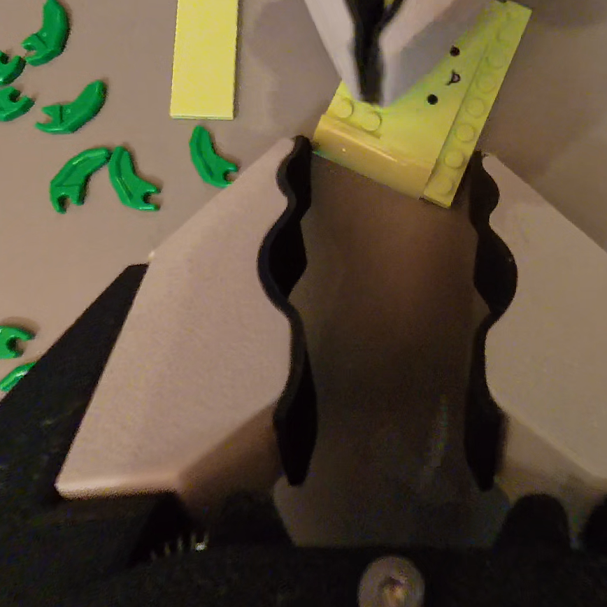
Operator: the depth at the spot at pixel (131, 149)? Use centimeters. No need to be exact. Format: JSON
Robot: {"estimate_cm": 15}
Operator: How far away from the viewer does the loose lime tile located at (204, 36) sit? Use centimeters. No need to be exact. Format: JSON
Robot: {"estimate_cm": 15}
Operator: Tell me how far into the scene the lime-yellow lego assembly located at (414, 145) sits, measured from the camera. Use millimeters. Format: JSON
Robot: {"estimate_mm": 139}
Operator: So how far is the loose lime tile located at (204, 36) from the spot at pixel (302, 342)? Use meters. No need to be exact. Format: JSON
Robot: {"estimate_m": 0.11}
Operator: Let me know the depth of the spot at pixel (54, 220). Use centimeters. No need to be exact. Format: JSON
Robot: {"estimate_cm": 15}
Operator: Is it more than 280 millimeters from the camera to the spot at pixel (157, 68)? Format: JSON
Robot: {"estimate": false}
